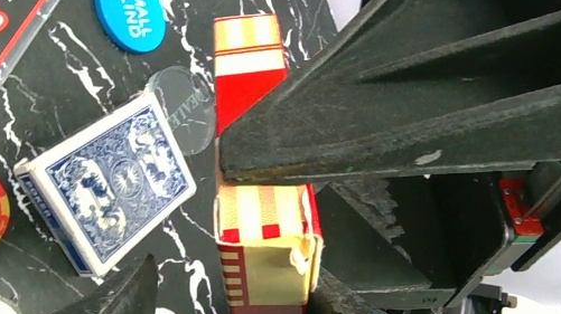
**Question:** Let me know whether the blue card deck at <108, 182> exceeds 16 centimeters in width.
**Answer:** no

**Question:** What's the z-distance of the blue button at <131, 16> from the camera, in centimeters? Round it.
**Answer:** about 28 centimeters

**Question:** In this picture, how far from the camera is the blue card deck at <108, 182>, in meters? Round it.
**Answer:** about 0.25 meters

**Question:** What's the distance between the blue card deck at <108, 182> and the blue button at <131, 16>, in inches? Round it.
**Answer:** about 4 inches

